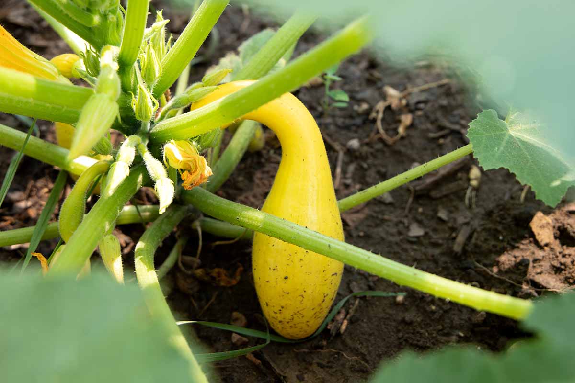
(1) If you measured straight from pixel column 221, row 115 to the yellow squash blossom at column 187, row 163 with a ruler, what would you get?
Solution: 0.060 meters.
(2) What is the true 3D distance from the blade of grass at column 45, row 217 to the green stem at column 357, row 256?
Solution: 0.270 meters.
(3) What's the depth to the blade of grass at column 45, row 217?
Solution: 0.700 meters.
(4) distance from camera to the yellow crookneck squash at column 301, row 204?
Solution: 0.667 meters.
(5) Is it more than 2 meters from the camera to the yellow squash blossom at column 187, row 163? Write 1 for yes and 0 for no.
Solution: 0
(6) Of the two, the green stem at column 357, row 256 and the small rock in soil at column 543, row 230, which one is farther back?
Solution: The small rock in soil.
